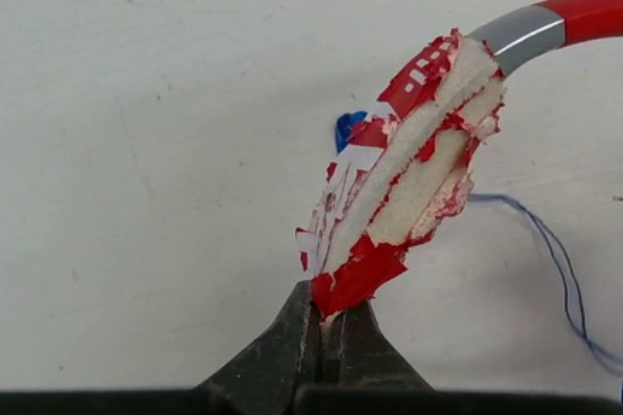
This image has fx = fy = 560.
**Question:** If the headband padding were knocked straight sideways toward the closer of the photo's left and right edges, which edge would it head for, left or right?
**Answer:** right

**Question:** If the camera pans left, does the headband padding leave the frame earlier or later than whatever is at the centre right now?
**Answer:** earlier

